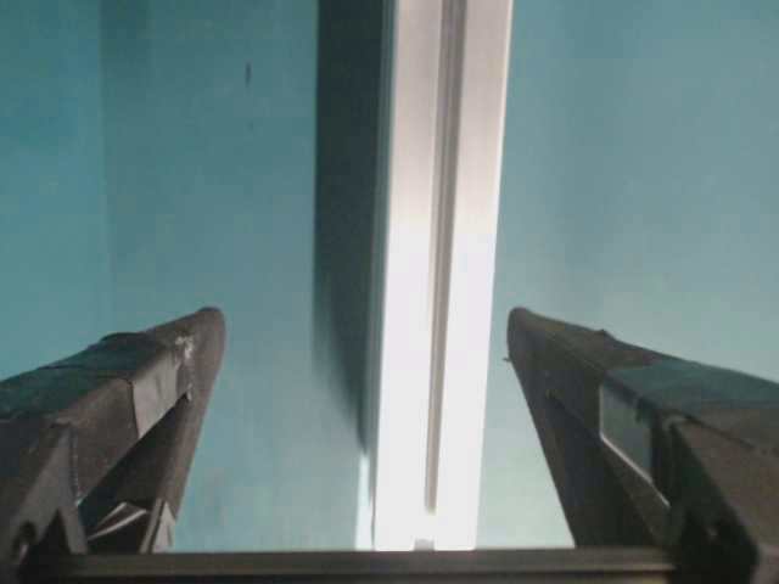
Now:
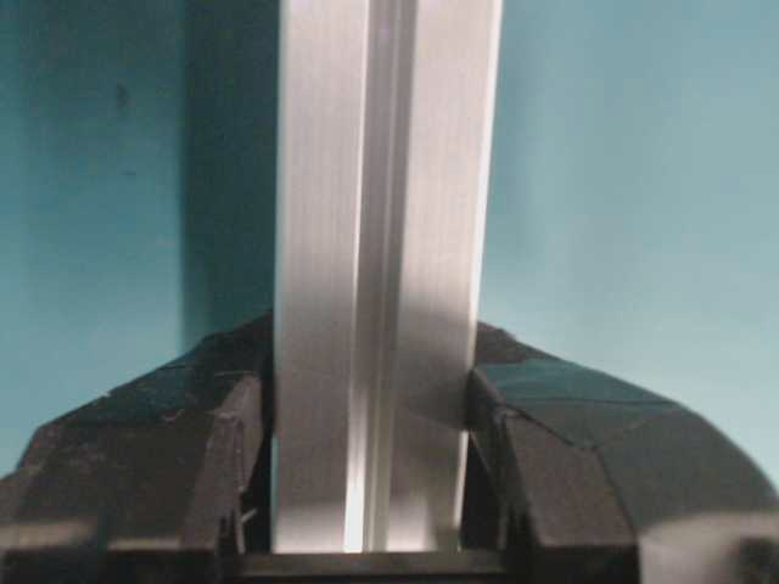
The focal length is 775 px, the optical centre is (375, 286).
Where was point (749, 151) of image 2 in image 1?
[718, 96]
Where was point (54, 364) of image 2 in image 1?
[191, 263]
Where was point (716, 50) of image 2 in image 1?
[692, 18]
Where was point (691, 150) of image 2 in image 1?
[674, 95]
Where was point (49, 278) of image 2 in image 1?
[189, 196]
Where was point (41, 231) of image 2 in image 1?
[184, 161]
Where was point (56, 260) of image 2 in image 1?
[194, 183]
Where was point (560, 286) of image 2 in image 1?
[574, 201]
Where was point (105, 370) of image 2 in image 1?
[229, 267]
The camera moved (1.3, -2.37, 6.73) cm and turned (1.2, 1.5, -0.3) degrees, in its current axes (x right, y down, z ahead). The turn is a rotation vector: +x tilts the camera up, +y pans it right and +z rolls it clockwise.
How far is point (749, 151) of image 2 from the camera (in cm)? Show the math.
Match in image 1: (718, 96)
Lens distortion: small
Corrected for the turn = (718, 96) rotated by (-1.2, -1.5, 0.3) degrees = (693, 117)
Disparity in x = 693 - 749 = -56 px
Pixels from centre = 693 - 375 = 318 px
Depth = (focal length * move right - pixels from centre * move ahead) / disparity = (775 * 1.3 - 318 * 6.73) / (-56) = (1007.5 - 2140.14) / (-56) = -1132.64 / (-56) = 20.2 cm
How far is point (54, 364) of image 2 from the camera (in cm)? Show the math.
Match in image 1: (191, 263)
Lens distortion: small
Corrected for the turn = (191, 263) rotated by (-1.2, -1.5, 0.3) degrees = (170, 278)
Disparity in x = 170 - 54 = 116 px
Pixels from centre = 170 - 375 = -205 px
Depth = (focal length * move right - pixels from centre * move ahead) / disparity = (775 * 1.3 - (-205) * 6.73) / 116 = (1007.5 - (-1379.65)) / 116 = 2387.15 / 116 = 20.6 cm
